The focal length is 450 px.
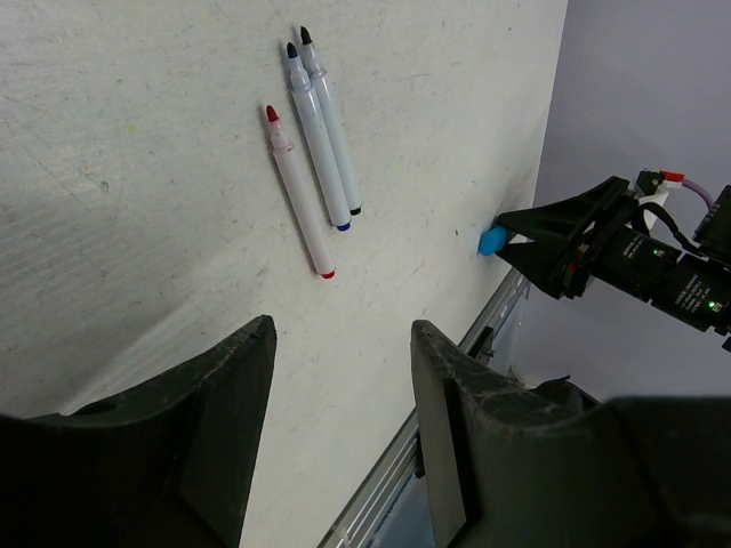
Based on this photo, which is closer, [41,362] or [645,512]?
[645,512]

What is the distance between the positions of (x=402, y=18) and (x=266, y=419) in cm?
21.2

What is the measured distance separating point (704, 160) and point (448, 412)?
0.61 metres

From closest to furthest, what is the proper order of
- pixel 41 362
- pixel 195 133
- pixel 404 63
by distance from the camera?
1. pixel 41 362
2. pixel 195 133
3. pixel 404 63

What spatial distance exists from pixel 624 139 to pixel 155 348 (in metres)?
0.60

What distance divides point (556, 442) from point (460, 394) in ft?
0.13

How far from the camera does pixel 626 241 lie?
0.42 metres

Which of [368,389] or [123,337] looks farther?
[368,389]

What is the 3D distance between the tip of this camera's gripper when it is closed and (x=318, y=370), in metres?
0.11

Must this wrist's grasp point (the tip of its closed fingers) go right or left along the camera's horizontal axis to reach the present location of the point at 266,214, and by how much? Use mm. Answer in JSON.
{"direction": "left", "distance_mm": 31}

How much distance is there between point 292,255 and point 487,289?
0.38 meters

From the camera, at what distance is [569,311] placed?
28.83 inches

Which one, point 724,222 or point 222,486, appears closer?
point 222,486

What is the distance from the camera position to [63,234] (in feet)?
0.39

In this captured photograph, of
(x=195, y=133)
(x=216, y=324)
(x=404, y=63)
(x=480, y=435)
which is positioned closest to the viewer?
(x=480, y=435)

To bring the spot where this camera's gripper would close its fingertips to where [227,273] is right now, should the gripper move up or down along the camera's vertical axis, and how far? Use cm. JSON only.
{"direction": "up", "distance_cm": 1.9}

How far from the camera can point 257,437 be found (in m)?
0.13

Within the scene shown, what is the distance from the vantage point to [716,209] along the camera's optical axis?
374 millimetres

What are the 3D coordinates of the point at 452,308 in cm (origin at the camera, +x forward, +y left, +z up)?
(43.6, -9.3, -2.9)

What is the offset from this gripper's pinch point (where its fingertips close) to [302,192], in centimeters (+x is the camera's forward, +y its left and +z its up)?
(3.6, 1.7, 5.2)

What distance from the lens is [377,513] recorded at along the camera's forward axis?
421 millimetres

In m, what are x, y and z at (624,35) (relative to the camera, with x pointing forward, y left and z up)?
(0.499, -0.301, 0.273)

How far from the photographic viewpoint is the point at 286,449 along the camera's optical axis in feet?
0.80

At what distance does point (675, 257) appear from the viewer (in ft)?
1.30

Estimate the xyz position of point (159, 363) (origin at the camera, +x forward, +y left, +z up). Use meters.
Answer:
(0.156, 0.069, -0.030)

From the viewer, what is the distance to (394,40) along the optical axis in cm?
22.3

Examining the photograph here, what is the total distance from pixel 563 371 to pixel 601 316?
0.469 ft
